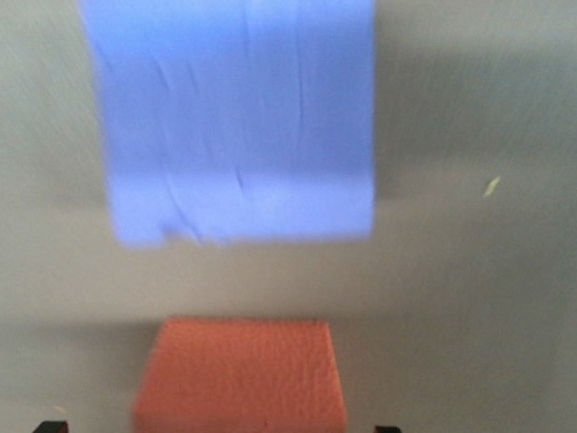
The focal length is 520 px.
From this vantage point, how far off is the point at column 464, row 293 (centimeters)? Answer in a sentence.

The camera is separated from the point at column 464, row 293 by 19.0 centimeters.

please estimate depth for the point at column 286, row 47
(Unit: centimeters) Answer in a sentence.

Relative to the camera, the point at column 286, row 47 sits at a depth of 11.3 centimeters.

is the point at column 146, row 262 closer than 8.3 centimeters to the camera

No

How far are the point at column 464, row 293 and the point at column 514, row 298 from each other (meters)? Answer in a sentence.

Between the point at column 464, row 293 and the point at column 514, row 298, the distance is 0.019 meters.

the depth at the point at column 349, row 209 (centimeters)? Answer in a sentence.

The point at column 349, row 209 lies at roughly 12.0 centimeters from the camera.

